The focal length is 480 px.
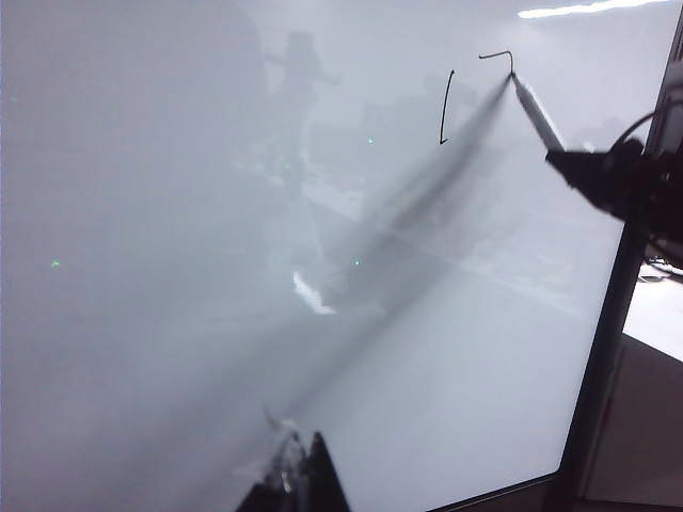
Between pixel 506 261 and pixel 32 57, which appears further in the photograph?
pixel 506 261

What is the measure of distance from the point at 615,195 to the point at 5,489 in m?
0.541

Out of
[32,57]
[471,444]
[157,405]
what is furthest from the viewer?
[471,444]

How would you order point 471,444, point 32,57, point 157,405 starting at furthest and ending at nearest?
1. point 471,444
2. point 157,405
3. point 32,57

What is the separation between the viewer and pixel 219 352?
1.416ft

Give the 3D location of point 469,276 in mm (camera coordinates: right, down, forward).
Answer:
(131, 22, 534)

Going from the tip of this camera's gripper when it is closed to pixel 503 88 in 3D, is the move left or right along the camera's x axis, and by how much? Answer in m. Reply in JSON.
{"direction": "right", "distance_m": 0.155}

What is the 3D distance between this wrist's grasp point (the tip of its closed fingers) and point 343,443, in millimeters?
472

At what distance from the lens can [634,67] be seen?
1.744ft

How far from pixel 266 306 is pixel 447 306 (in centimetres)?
20.9

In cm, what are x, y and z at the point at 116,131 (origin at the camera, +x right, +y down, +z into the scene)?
(-15.6, -8.4, 32.5)

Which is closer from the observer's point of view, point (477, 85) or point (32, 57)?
point (32, 57)

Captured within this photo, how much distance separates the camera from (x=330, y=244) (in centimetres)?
43.9

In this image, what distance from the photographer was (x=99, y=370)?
391 millimetres

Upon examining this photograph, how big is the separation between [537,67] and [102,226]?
16.30 inches

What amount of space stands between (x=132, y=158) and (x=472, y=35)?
0.995 ft

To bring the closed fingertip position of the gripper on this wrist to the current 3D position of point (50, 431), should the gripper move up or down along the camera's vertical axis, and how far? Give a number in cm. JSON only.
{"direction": "down", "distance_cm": 10.3}

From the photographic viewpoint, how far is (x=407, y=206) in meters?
0.465

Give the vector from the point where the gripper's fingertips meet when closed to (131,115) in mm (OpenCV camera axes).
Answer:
(-137, -133, 230)

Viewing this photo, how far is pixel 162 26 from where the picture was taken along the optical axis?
0.318 meters

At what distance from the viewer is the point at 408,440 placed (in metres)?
0.579

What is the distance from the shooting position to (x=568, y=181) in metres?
0.419

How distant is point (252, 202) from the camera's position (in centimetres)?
38.9

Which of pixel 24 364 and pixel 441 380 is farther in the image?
pixel 441 380

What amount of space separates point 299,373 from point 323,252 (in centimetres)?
13.0

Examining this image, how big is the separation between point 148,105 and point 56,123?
0.188ft

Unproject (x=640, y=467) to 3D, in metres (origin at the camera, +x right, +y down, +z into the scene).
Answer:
(0.917, 0.666, 1.534)
